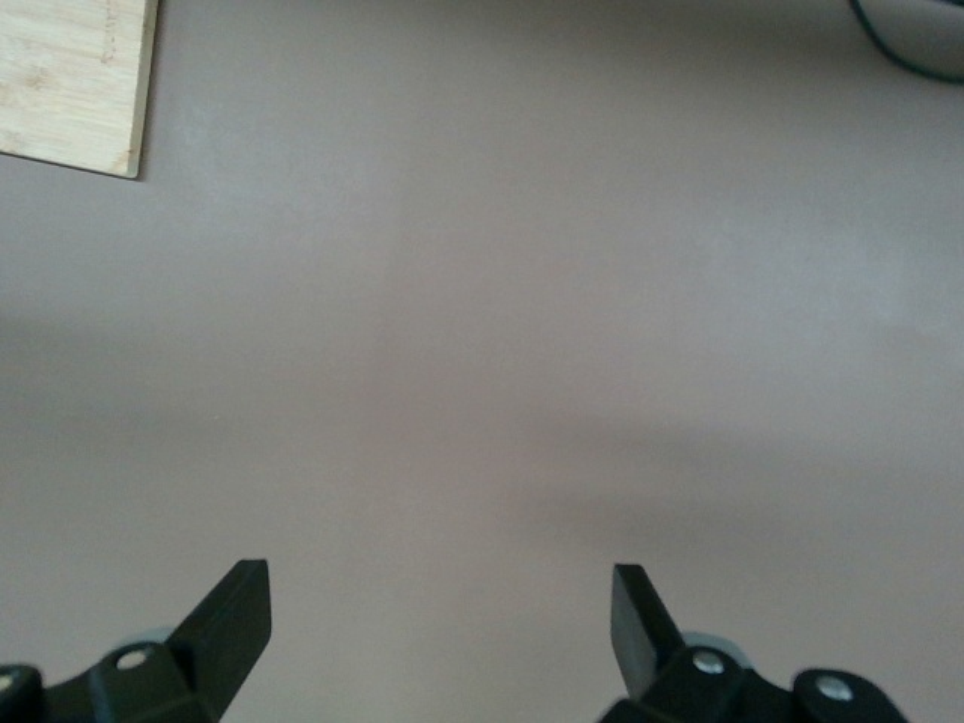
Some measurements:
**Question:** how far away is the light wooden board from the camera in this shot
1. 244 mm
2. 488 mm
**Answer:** 2

